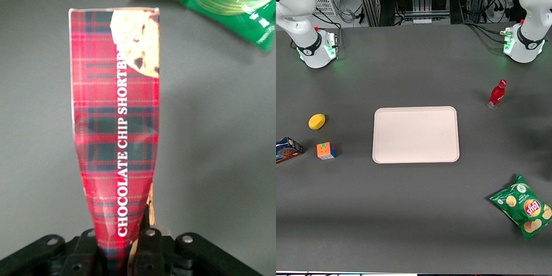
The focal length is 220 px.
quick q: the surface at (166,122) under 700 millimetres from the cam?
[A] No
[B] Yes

B

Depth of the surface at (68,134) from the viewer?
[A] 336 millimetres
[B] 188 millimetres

A

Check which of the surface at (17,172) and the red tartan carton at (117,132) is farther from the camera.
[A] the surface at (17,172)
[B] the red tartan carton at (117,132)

A

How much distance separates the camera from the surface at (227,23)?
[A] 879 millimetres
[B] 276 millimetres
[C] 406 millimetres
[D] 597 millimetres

B

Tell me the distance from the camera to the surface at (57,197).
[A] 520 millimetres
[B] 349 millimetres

B

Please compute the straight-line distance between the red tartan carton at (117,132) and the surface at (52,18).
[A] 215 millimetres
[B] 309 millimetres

B

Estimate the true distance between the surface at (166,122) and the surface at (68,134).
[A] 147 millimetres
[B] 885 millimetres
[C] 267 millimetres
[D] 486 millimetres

A

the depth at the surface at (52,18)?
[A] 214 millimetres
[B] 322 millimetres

B

